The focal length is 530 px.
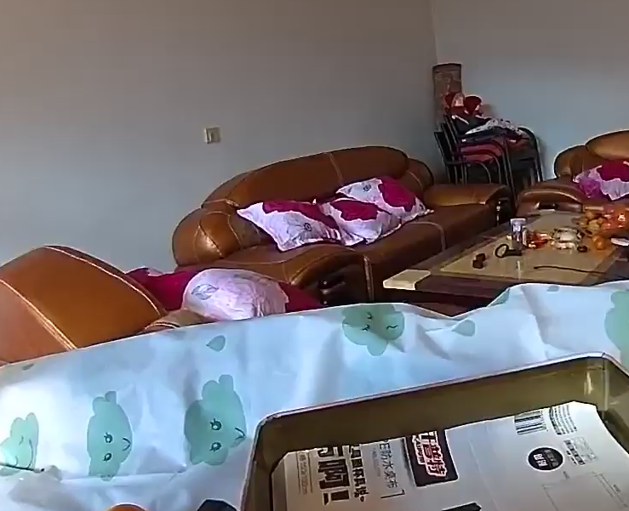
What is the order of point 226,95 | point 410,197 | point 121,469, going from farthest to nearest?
point 410,197 → point 226,95 → point 121,469

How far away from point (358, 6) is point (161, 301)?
326.2cm

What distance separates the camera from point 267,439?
0.270m

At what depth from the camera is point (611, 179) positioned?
120.52 inches

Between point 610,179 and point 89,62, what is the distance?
10.534 feet

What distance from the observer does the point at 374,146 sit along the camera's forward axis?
3702 mm

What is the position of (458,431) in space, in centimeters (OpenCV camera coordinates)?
(8.0, 9.9, 27.5)

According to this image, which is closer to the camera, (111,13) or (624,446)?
(624,446)

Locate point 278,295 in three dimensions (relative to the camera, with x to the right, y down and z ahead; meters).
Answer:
(-0.104, 0.112, 1.513)

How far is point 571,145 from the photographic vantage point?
3918 mm

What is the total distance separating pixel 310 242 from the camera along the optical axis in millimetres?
2450

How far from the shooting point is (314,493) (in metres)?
0.260

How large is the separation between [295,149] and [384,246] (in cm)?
117.1

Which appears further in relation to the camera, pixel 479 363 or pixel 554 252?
pixel 554 252

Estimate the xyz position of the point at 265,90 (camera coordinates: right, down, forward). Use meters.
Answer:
(-0.349, -1.047, 3.222)

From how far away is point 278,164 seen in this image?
3.088m

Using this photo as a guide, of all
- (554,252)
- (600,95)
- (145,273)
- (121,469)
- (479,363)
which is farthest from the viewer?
(600,95)

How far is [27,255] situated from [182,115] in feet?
5.371

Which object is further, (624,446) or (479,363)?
(479,363)

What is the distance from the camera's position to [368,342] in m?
0.321

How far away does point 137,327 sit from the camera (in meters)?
1.201

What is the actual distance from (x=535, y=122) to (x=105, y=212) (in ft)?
11.163

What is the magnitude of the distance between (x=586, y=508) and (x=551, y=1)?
459.3 cm
